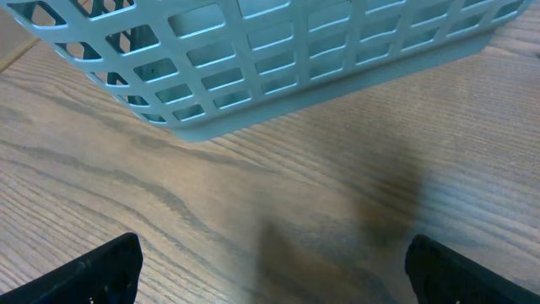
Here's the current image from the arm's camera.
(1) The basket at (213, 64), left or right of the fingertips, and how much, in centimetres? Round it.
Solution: 3 cm to the left
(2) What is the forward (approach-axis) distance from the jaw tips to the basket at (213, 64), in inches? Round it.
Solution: 4 in
